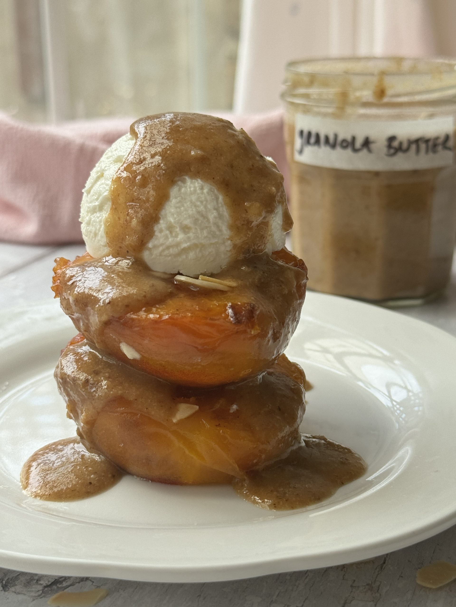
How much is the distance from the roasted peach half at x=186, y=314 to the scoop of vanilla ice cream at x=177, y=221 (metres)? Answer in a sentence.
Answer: The straight-line distance between the roasted peach half at x=186, y=314 and the scoop of vanilla ice cream at x=177, y=221 is 0.028 m.
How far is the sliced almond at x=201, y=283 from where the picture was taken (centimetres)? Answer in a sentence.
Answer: The sliced almond at x=201, y=283 has a depth from the camera of 29.7 cm.
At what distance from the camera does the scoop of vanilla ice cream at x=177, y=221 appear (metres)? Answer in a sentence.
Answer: Measured from the camera, the scoop of vanilla ice cream at x=177, y=221 is 0.302 m away.
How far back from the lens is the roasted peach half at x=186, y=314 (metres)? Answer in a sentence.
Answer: The distance between the lens and the roasted peach half at x=186, y=314 is 0.290 m.
